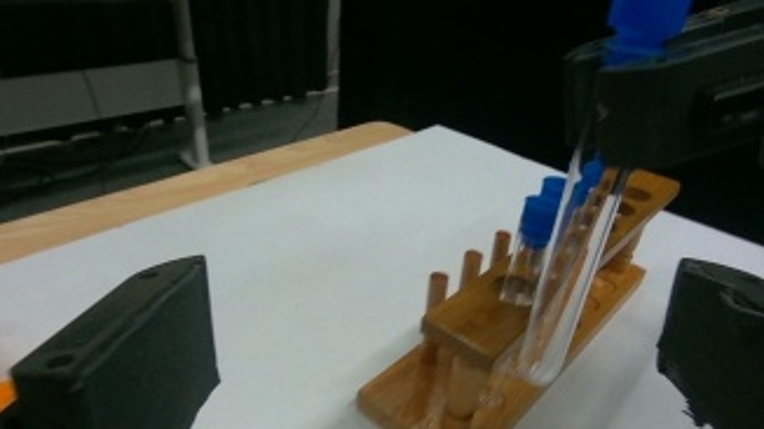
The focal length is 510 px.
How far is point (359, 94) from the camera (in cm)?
147.7
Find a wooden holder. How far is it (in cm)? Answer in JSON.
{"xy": [439, 411], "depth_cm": 25.7}
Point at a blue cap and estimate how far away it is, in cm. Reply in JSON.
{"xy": [650, 10], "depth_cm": 10.9}
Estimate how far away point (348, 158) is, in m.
0.543
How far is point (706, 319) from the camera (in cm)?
8.1
